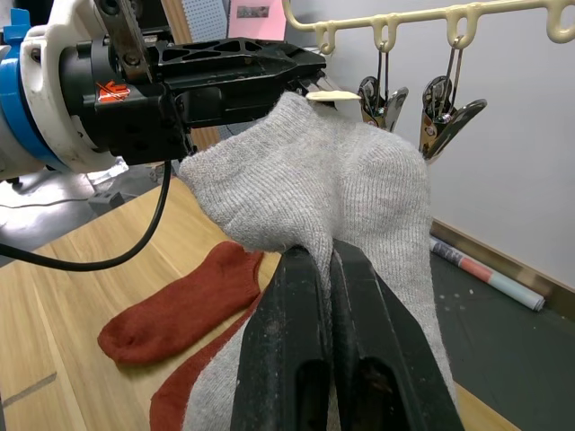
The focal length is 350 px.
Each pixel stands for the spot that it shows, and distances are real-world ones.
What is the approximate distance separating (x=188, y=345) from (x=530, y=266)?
42.80 inches

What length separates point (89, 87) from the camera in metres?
0.14

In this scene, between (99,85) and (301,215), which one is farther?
(99,85)

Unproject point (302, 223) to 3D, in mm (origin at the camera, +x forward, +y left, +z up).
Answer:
(92, -4, -3)

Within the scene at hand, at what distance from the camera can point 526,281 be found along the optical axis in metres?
1.06

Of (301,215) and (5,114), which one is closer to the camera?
(301,215)

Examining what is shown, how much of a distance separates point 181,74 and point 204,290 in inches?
11.32

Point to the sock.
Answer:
[341, 179]

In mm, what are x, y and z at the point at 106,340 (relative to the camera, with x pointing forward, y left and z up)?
(336, 176, -126)

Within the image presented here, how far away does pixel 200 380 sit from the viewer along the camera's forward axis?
0.10 m

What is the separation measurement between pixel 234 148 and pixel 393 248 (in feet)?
0.20

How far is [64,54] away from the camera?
144 millimetres

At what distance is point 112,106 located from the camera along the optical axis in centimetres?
14.3

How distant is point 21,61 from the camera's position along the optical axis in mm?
135

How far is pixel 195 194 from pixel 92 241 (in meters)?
0.46

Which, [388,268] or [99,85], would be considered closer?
[388,268]

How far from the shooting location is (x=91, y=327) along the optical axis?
369 mm

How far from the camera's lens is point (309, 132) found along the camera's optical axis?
0.424ft
